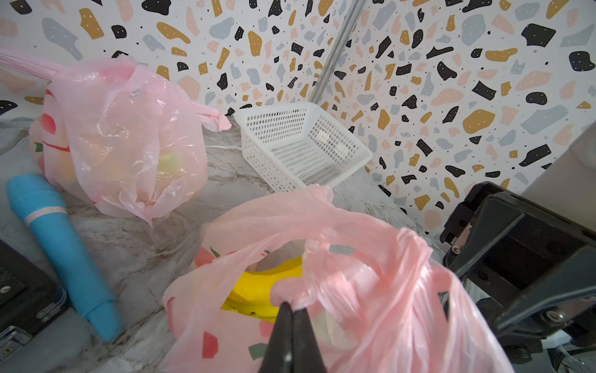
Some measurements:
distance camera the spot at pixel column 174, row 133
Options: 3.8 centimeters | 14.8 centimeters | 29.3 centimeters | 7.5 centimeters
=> 29.3 centimeters
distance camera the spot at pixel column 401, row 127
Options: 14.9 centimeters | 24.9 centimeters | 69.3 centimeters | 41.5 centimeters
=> 69.3 centimeters
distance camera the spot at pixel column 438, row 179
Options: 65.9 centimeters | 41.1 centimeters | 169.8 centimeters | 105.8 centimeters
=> 65.9 centimeters
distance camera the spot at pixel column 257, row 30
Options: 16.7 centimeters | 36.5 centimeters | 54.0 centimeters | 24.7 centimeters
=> 54.0 centimeters
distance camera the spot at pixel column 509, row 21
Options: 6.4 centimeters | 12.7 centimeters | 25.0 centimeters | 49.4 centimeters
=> 49.4 centimeters
